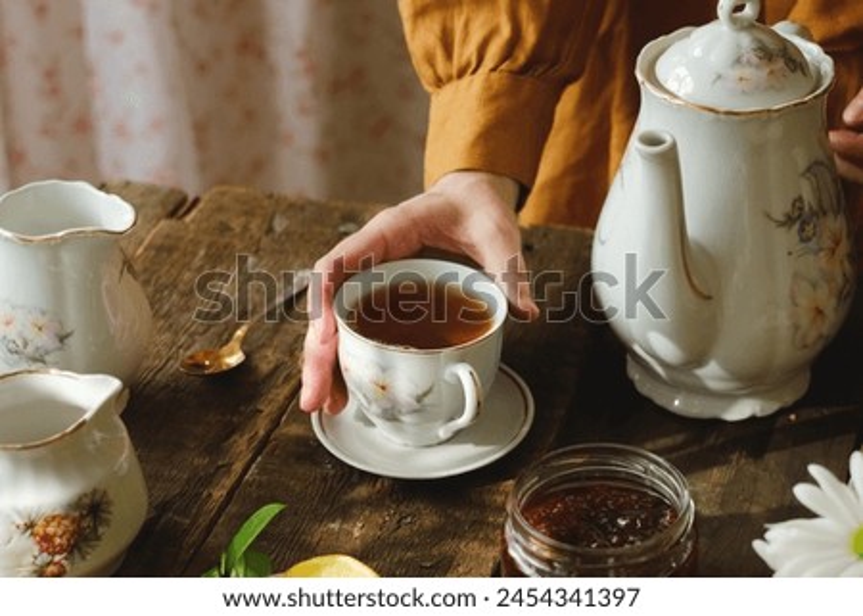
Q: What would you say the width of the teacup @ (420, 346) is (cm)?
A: 9.8cm.
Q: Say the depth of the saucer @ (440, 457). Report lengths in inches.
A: 53.7in.
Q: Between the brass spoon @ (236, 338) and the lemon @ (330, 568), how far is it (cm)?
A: 26.2cm.
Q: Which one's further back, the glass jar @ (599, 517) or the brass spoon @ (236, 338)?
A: The brass spoon.
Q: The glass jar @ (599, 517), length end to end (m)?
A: 0.106m.
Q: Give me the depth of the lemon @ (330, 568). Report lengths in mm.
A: 1261mm.
